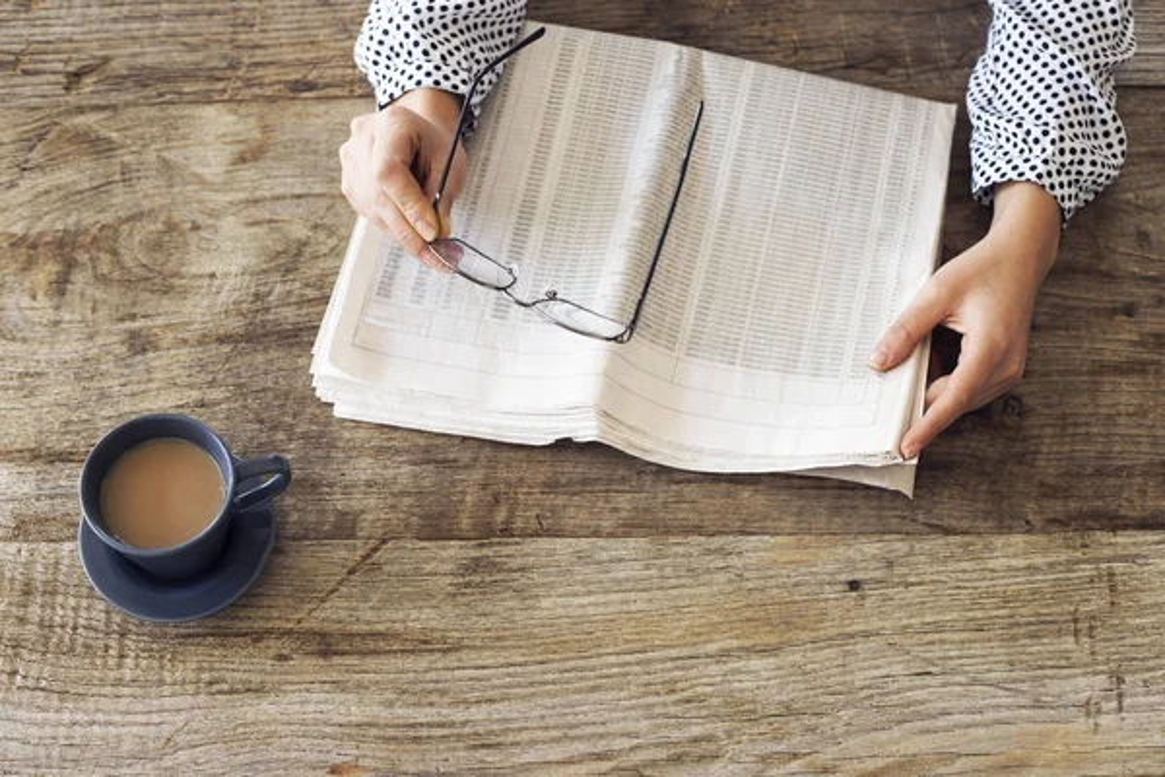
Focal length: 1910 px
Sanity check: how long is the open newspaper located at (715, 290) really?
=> 383 mm
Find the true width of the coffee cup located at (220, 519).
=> 112 mm
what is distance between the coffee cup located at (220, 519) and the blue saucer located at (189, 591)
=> 62 mm
